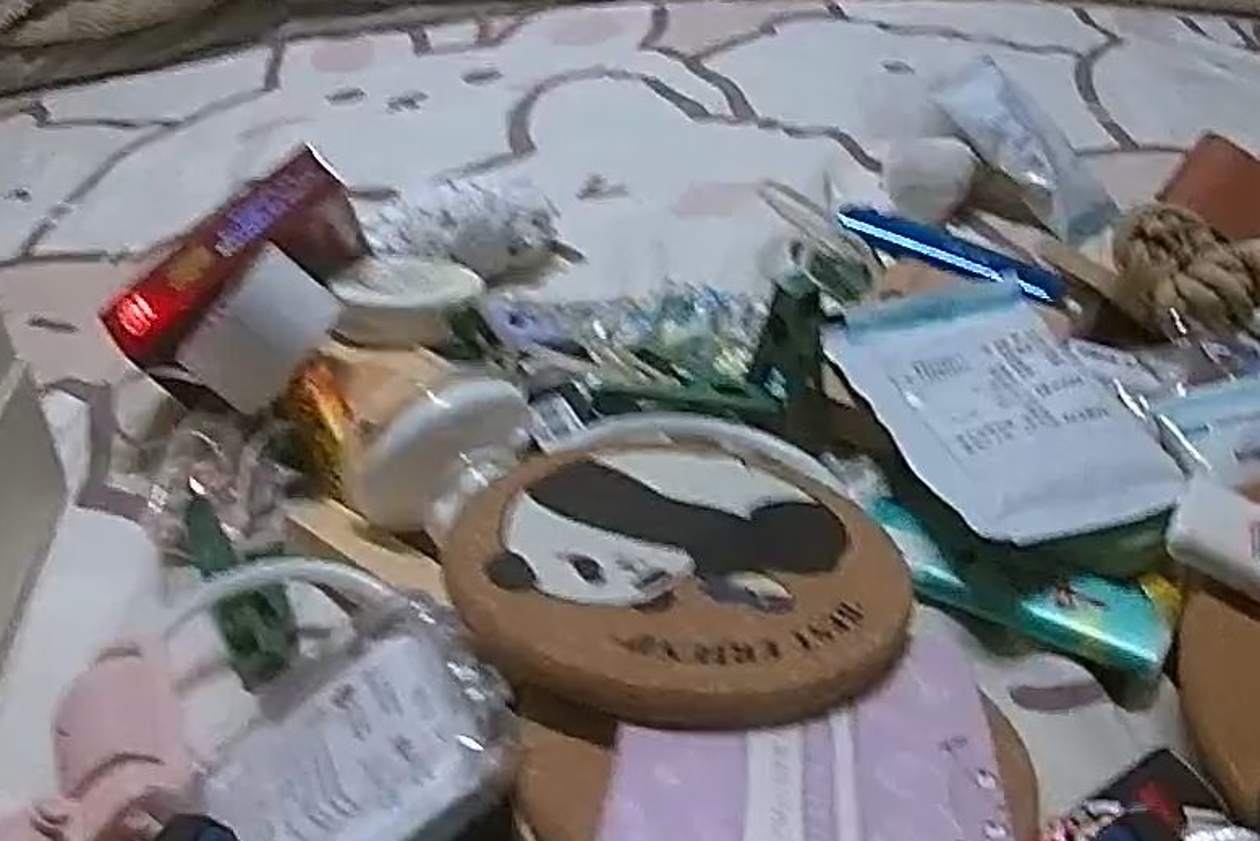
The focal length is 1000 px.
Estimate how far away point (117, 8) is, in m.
0.638
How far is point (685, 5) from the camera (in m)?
0.657
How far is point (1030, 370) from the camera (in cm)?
25.4
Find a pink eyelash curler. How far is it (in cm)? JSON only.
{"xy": [122, 760], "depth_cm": 17.3}
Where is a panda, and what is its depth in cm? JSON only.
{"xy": [617, 527], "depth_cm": 21.1}
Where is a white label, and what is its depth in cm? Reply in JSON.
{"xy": [807, 827], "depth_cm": 14.9}
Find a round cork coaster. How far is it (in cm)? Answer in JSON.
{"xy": [689, 585], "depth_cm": 19.7}
